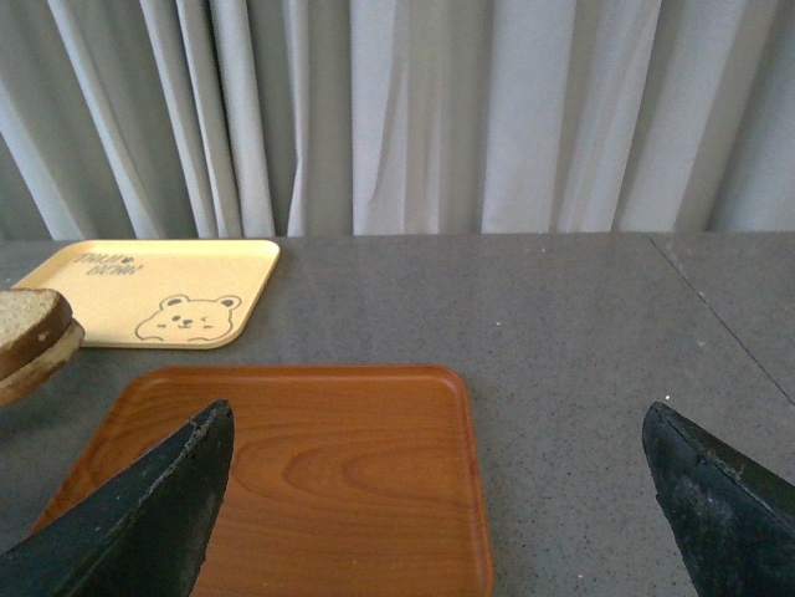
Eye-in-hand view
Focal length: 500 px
The fingertips would come level with the bread at pixel (40, 332) after a forward move of 24.3cm.
To center on the bread at pixel (40, 332), the arm must translate left.
